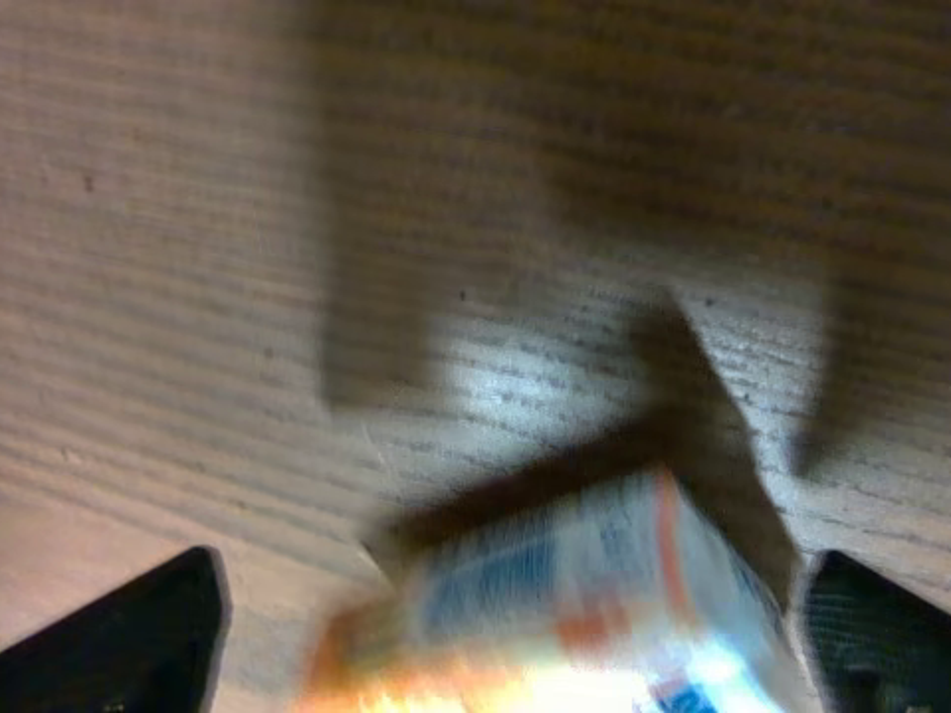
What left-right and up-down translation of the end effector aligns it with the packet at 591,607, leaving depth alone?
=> right by 0.5 inches, then down by 0.2 inches
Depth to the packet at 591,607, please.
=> 3.8 inches
